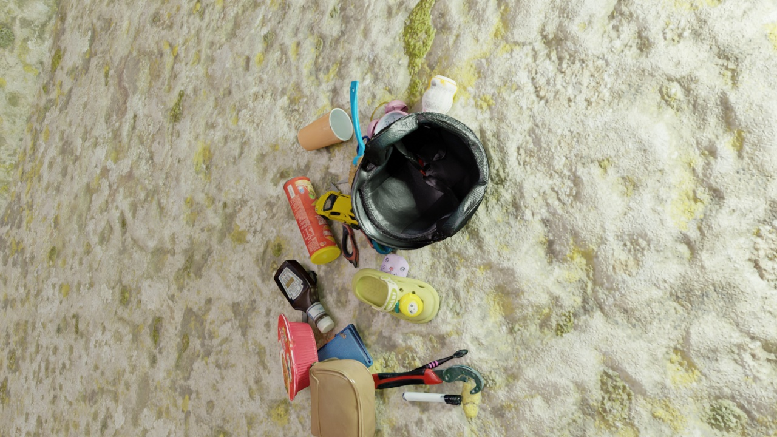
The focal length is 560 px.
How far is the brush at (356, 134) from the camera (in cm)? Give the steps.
Opposite edges: (352, 81), (350, 188)
Physical span parallel to the image plane ≈ 23.7 cm
Span in the image = √((352 - 350)² + (188 - 81)²) = 107 px
Depth = focal length · physical span / span in the image = 560 · 23.7 / 107 = 124.0 cm
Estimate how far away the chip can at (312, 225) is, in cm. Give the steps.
Opposite edges: (295, 177), (328, 263)
Physical span parallel to the image plane ≈ 21.8 cm
Span in the image = √((328 - 295)² + (263 - 177)²) = 92 px
Depth = focal length · physical span / span in the image = 560 · 21.8 / 92 = 132.7 cm
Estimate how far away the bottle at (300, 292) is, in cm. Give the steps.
Opposite edges: (283, 261), (329, 331)
Physical span parallel to the image plane ≈ 19.5 cm
Span in the image = √((329 - 283)² + (331 - 261)²) = 84 px
Depth = focal length · physical span / span in the image = 560 · 19.5 / 84 = 130.0 cm
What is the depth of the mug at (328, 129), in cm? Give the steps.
Opposite edges: (297, 139), (352, 122)
Physical span parallel to the image plane ≈ 13.7 cm
Span in the image = √((352 - 297)² + (139 - 122)²) = 58 px
Depth = focal length · physical span / span in the image = 560 · 13.7 / 58 = 132.3 cm
